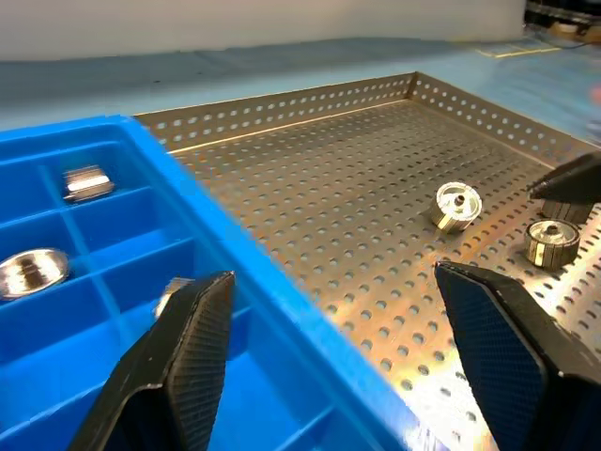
<question>What's the range from the camera to point (x=305, y=117)? Tell me briefly.</question>
<answer>Point (x=305, y=117) has a depth from the camera of 42.1cm.</answer>
<question>Assess if point (x=467, y=244) is at a larger distance from the camera than point (x=73, y=238). Return a boolean.</question>
<answer>true</answer>
<question>Please tell me the depth of point (x=570, y=197) as seen from the camera. Tell me briefly.</question>
<answer>The distance from the camera to point (x=570, y=197) is 19.1cm.</answer>
<question>Point (x=79, y=211) is it farther from camera than point (x=266, y=285)? Return a boolean.</question>
<answer>true</answer>
<question>How far away from the viewer does point (x=534, y=98) sit? Tell me briefly.</question>
<answer>The estimated depth of point (x=534, y=98) from the camera is 54.1cm.</answer>
<question>Estimate how far point (x=73, y=238) lies from point (x=534, y=98) in the physical scene. Tell me briefly.</question>
<answer>Measured in 3D, the distance from point (x=534, y=98) to point (x=73, y=238) is 61.3cm.</answer>
<question>In three-dimensional space, how far apart are point (x=570, y=197) and point (x=305, y=117)? Tell me briefly.</question>
<answer>Point (x=305, y=117) lies at a distance from point (x=570, y=197) of about 28.9cm.</answer>
<question>If you measured straight from point (x=467, y=244) to point (x=79, y=211) with a ruler, what would you get? Tell me briefly.</question>
<answer>The distance separating point (x=467, y=244) and point (x=79, y=211) is roughly 27.2cm.</answer>
